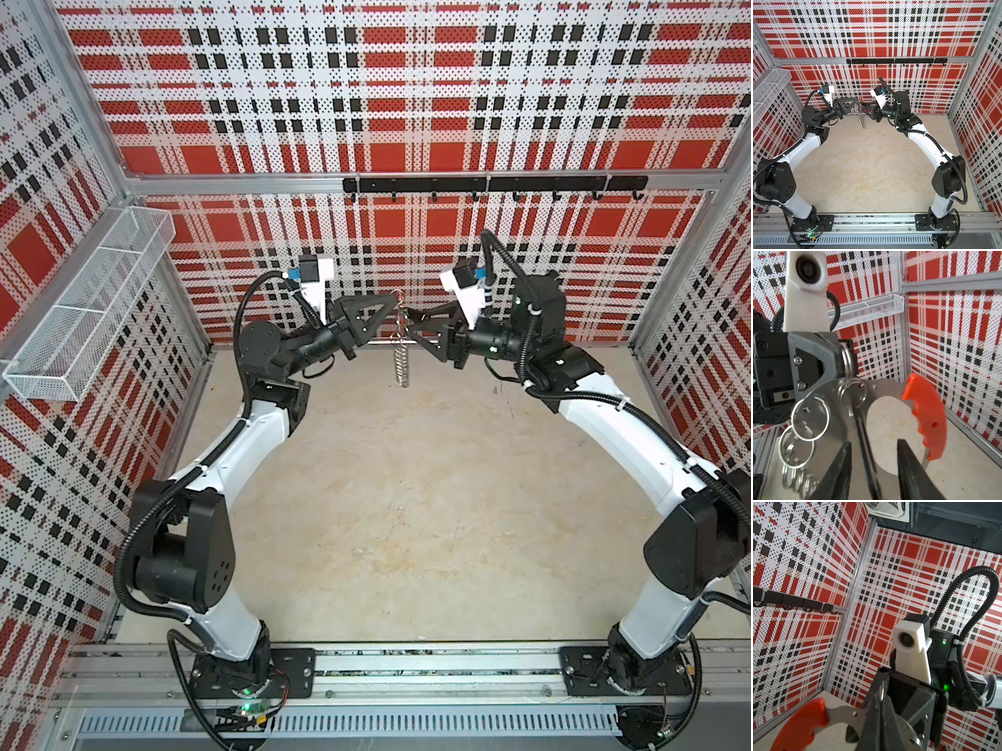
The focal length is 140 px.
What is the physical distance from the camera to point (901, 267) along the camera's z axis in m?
0.575

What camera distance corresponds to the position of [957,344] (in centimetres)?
48.9

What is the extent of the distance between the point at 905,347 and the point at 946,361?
247 millimetres

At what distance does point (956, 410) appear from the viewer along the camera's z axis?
61.6 cm

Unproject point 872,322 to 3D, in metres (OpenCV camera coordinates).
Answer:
(-0.024, -0.233, 0.654)

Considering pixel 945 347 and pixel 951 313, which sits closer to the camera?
pixel 951 313

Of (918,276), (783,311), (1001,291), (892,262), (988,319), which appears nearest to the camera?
(783,311)

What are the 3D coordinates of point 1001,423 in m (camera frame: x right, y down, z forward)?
(0.388, 0.141, 0.452)

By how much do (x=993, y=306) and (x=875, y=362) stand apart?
508 millimetres

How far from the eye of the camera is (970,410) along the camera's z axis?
54.6cm

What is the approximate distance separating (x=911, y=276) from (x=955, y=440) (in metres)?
0.617

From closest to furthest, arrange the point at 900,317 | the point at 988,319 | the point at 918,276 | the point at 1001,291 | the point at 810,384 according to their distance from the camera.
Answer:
the point at 810,384 → the point at 1001,291 → the point at 988,319 → the point at 918,276 → the point at 900,317

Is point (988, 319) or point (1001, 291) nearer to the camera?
point (1001, 291)

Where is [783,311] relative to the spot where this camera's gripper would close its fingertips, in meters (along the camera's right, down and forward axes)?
(-0.103, -0.117, 0.059)

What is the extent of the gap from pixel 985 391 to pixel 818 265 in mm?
542

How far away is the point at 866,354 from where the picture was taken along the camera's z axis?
2.327 ft

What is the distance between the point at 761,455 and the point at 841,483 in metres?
0.735

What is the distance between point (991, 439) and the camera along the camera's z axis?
506mm

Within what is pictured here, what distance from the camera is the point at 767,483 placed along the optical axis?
48.3 cm

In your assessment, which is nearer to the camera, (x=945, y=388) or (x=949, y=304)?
(x=949, y=304)

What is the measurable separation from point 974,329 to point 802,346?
0.472 m

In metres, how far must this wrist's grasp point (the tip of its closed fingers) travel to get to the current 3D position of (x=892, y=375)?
0.746

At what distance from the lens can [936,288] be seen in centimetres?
44.9

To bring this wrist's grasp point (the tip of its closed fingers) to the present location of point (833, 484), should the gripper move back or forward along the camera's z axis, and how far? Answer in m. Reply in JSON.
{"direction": "back", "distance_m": 0.032}

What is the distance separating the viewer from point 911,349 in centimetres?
75.9

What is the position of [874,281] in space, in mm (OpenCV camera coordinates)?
(-12, -372, 582)

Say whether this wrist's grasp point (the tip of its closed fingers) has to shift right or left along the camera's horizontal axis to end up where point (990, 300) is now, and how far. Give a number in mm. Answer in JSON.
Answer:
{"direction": "right", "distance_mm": 284}
